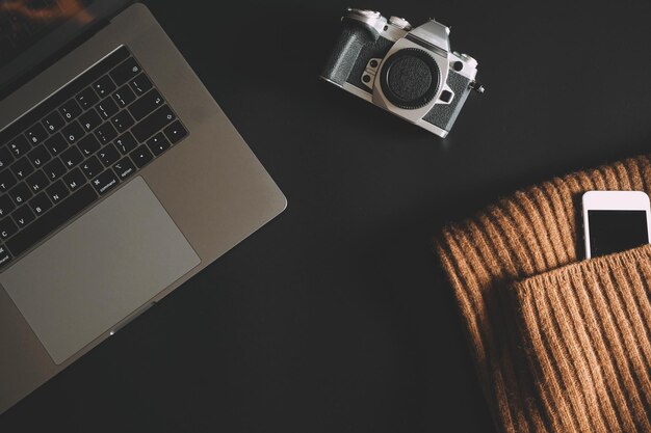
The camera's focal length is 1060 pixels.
The distance between the camera and the phone screen located at 617,231 comes out to 93.1 cm.
Looking through the camera, the vintage camera located at 402,68 is about 93.6 cm away.
Pixel 442,283 sits 95.1 cm from the camera.
